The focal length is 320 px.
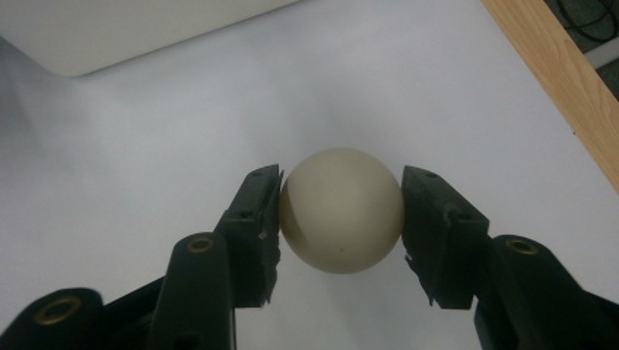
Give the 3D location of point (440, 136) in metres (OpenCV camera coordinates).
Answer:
(0.111, -0.032, 0.268)

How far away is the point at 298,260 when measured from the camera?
8.97 inches

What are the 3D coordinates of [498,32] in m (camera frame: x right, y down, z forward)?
(0.182, -0.137, 0.303)

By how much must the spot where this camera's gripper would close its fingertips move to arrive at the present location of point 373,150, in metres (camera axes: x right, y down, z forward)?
(0.042, -0.026, 0.143)

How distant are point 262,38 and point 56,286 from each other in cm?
22.9

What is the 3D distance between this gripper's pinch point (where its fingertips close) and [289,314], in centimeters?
14.1

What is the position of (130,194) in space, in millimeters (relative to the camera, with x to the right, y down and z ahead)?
(-124, 14, 219)

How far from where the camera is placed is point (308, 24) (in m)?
0.271

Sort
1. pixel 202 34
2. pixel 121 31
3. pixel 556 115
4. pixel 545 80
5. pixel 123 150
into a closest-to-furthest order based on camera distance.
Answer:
1. pixel 121 31
2. pixel 123 150
3. pixel 202 34
4. pixel 556 115
5. pixel 545 80

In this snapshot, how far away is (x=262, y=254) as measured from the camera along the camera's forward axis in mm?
75

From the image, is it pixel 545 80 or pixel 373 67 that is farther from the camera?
pixel 545 80

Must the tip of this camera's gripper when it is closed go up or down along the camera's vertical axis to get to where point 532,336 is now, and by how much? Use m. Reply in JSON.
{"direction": "down", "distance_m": 0.018}

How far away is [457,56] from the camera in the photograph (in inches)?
11.38

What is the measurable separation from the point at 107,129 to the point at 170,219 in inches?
3.16

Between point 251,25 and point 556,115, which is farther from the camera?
point 556,115

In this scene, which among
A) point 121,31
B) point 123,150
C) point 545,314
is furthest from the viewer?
point 123,150

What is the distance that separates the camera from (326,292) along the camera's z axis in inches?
8.89

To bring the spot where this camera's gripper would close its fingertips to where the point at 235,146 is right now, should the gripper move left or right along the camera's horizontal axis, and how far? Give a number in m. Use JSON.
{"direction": "left", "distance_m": 0.064}

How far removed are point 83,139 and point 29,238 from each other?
0.237 ft

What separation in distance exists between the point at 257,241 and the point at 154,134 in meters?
0.192

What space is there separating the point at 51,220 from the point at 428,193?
238mm

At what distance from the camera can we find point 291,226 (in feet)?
0.290

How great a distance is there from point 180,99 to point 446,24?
0.809 feet

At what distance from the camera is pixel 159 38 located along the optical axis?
0.742 ft

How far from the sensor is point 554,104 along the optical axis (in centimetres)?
29.4

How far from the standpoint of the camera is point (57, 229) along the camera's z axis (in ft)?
0.680

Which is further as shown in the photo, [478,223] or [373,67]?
[373,67]
